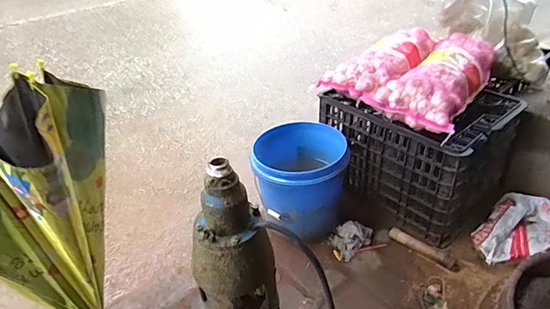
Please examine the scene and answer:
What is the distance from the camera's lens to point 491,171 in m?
1.138

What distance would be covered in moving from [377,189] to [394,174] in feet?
0.305

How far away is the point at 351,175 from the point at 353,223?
0.197 meters

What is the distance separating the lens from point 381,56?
1.157 m

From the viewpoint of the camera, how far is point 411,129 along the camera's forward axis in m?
1.008

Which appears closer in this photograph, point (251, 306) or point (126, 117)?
point (251, 306)

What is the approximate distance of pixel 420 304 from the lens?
93.6 centimetres

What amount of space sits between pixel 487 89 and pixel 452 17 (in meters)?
0.269

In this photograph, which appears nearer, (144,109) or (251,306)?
(251,306)

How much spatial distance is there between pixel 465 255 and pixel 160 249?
100.4 cm

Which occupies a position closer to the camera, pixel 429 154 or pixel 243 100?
pixel 429 154

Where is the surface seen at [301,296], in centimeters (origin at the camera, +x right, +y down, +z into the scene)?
(6.9, 36.4, 98.3)

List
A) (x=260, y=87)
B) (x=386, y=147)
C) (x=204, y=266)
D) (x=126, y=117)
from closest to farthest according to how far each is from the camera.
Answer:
(x=204, y=266) → (x=386, y=147) → (x=126, y=117) → (x=260, y=87)

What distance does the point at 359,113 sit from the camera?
111.7 cm

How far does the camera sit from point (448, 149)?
3.063 ft

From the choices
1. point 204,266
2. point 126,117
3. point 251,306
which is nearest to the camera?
point 204,266

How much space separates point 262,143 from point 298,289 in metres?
0.413

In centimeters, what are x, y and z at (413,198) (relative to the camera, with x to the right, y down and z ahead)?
(39.0, 12.3, 107.7)

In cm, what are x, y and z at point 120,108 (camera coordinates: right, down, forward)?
(-95.6, -28.6, 236.3)

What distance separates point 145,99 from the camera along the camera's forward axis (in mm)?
2478

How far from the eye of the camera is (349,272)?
103.0 cm

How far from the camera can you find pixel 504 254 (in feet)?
3.402

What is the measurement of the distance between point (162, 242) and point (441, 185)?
3.219ft
